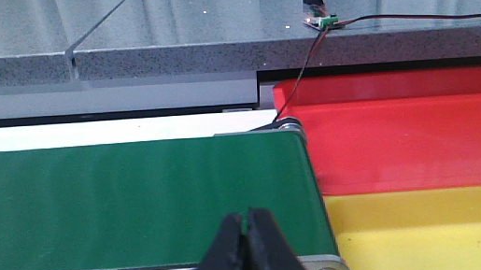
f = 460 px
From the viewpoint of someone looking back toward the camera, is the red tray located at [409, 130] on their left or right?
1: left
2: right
1
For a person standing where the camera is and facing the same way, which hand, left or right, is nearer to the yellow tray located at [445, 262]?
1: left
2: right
2
